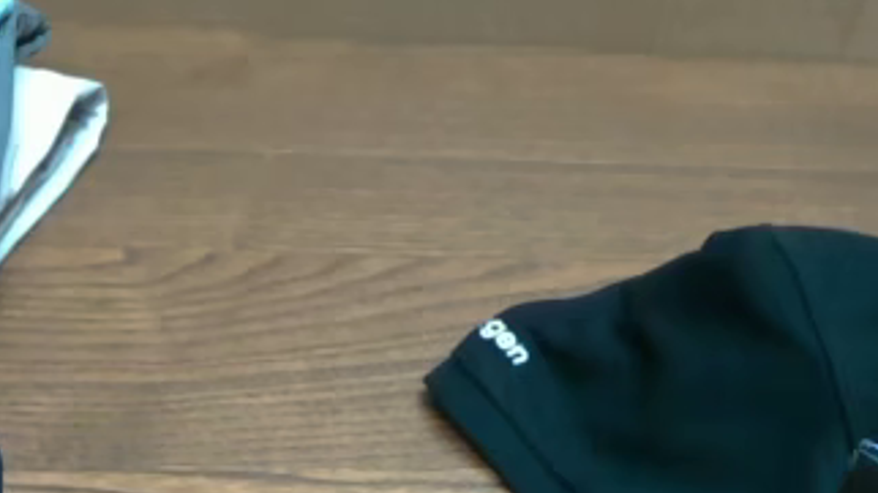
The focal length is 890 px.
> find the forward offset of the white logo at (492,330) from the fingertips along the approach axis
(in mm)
201 millimeters
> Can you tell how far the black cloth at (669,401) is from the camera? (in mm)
301 millimeters
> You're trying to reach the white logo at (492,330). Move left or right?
right
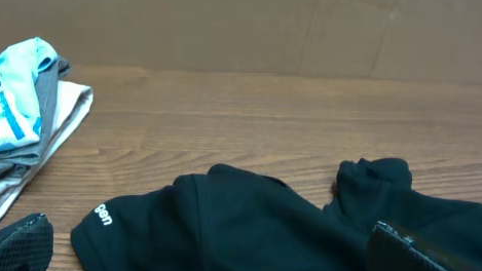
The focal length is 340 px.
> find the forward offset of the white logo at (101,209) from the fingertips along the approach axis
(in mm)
144 millimeters
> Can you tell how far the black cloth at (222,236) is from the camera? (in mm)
213 millimeters
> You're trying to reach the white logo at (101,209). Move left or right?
left
